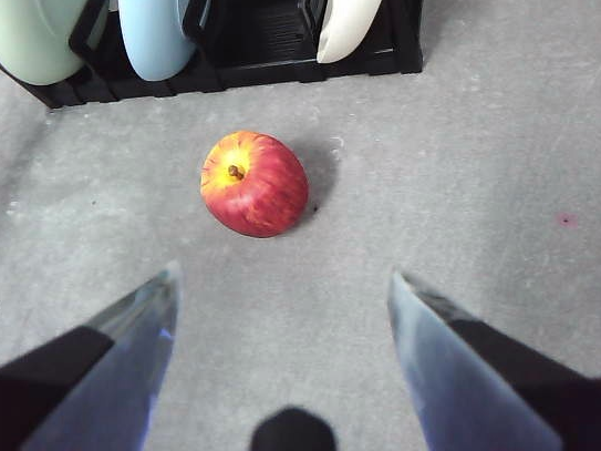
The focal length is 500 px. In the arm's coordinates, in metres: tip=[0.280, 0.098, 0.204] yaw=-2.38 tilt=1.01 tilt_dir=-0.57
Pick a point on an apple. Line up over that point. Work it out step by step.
Apple: at (252, 184)
Spot straight below the gripper: (402, 412)
Error right in the picture ≈ -0.067 m
Error up in the picture ≈ 0.124 m
Picture right, in the arm's axes = (cos(yaw), sin(yaw)) = (cos(-2.38), sin(-2.38)) = (-0.724, -0.690)
Picture up, in the arm's axes = (-sin(yaw), cos(yaw)) = (0.690, -0.724)
Move = error right × picture right + error up × picture up = -0.067 × (-0.724, -0.690) + 0.124 × (0.690, -0.724) = (0.134, -0.044) m
New position = tip + move = (0.280, 0.098) + (0.134, -0.044) = (0.414, 0.054) m
Distance to move = √(0.134² + (-0.044)²) = 0.141 m
Lined up before moving (within 0.02 m)? 0.141 ≥ 0.02, so no
